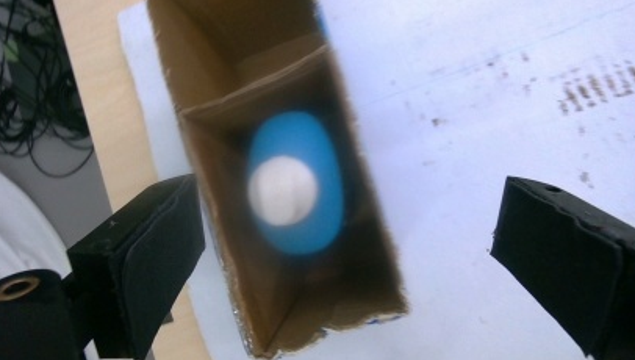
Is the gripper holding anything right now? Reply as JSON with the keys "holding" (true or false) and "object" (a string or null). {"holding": false, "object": null}
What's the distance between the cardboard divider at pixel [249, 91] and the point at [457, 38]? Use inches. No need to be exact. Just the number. 10
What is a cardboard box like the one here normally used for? It is normally used for storing or carrying things.
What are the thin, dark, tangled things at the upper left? They look like a tangle of black cables.
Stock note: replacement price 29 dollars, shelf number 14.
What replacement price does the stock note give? 29 dollars
